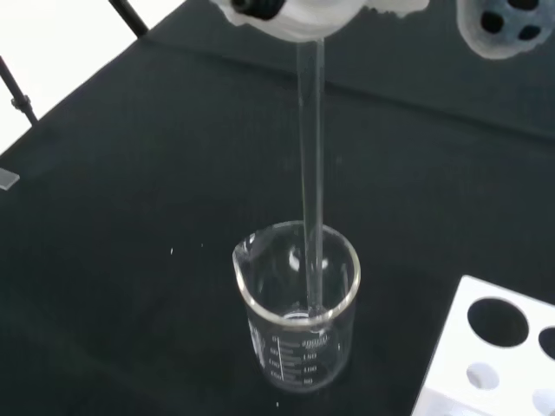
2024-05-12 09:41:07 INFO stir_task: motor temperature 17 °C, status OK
> What is the true 3D distance from pixel (212, 306) to pixel (252, 393) in meters? Tell me briefly.
About 0.073 m.
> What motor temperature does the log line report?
17 °C
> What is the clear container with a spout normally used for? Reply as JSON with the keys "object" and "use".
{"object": "beaker", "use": "holding, mixing and roughly measuring liquids"}
> how far apart the rack at (491, 355) and pixel (434, 101)
Report lengths in meters. Tell me briefly.
About 0.326 m, straight-line.
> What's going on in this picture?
A whitish gripper at the top of the view holds a clear rod down into a glass beaker on a dark surface, beside a white piece with round holes.
> which one is more distant pixel (11, 231) or the rack at (491, 355)
Tell me briefly.
Pixel (11, 231) is farther.
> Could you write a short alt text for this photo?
A clear rod held upright in a glass beaker on a black surface, with a white holder with round holes nearby.
